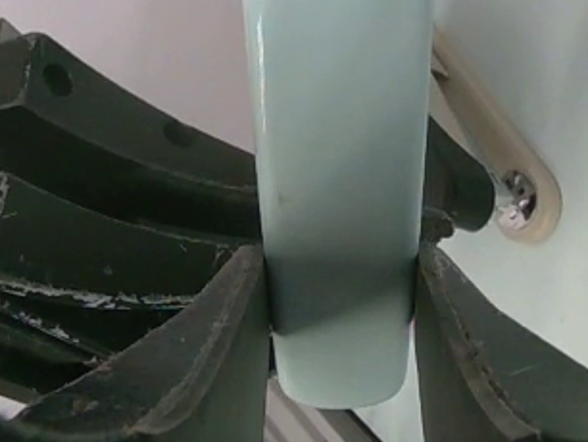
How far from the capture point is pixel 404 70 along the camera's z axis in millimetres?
105

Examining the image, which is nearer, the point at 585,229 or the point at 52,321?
the point at 52,321

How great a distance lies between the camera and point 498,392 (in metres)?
0.078

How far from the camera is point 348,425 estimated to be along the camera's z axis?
18.85 inches

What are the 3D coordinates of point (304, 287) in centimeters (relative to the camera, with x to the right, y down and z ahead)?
(0.2, 1.1, 12.6)

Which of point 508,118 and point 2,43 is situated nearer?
point 2,43

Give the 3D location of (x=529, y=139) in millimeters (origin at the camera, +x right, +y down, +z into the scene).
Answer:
(114, -40, 355)

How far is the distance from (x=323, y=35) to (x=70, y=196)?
3.57 inches

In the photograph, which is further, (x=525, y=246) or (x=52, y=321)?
(x=525, y=246)

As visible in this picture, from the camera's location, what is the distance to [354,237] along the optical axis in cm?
12.1

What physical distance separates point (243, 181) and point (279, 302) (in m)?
0.081

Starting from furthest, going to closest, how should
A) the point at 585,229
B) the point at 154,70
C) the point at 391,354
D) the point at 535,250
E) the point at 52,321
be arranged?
the point at 154,70, the point at 535,250, the point at 585,229, the point at 52,321, the point at 391,354

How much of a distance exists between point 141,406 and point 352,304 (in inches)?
2.26

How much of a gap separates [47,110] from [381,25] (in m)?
0.089

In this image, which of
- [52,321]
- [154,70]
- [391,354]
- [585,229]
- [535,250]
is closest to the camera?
[391,354]

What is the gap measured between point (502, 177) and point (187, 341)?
0.925 ft

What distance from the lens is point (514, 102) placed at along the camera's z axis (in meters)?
0.365

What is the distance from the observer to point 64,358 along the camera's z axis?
0.180 m

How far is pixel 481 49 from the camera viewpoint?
38.9 cm

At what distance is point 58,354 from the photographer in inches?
6.92

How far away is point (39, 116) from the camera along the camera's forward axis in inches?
6.32

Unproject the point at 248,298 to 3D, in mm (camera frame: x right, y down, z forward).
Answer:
(-7, 12, 116)

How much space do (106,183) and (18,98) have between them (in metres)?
0.027
